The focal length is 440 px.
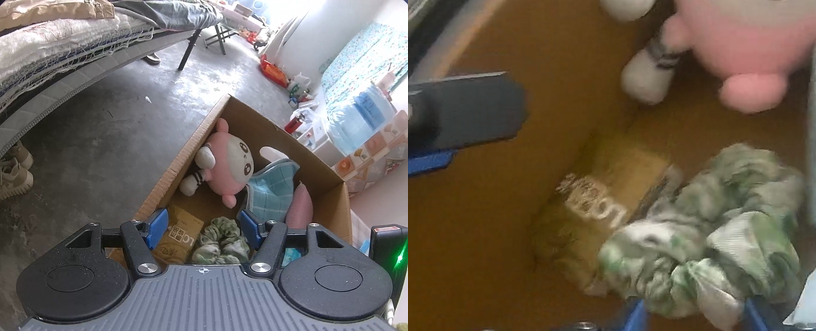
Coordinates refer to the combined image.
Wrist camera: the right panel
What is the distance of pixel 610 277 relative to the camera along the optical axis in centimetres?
18.9

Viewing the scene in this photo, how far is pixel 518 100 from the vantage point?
113 mm

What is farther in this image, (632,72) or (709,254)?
(632,72)

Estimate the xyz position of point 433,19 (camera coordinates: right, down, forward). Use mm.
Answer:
(-234, -186, 511)

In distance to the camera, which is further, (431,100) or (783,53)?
(783,53)

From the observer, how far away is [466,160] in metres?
0.195

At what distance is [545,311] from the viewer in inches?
9.05

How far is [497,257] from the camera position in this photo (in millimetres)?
226

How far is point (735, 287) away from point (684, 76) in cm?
12.7

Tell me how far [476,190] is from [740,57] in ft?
0.452

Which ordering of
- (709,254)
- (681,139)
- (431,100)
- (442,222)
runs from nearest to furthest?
(431,100), (709,254), (442,222), (681,139)

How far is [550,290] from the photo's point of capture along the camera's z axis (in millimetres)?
234

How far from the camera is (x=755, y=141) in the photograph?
0.208 metres

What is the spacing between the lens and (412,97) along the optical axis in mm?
89

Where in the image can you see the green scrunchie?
(707, 242)

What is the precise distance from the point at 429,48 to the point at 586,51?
1.406ft

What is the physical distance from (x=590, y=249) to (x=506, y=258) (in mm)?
56

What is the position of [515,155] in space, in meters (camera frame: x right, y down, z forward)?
(-0.048, -0.005, 0.213)
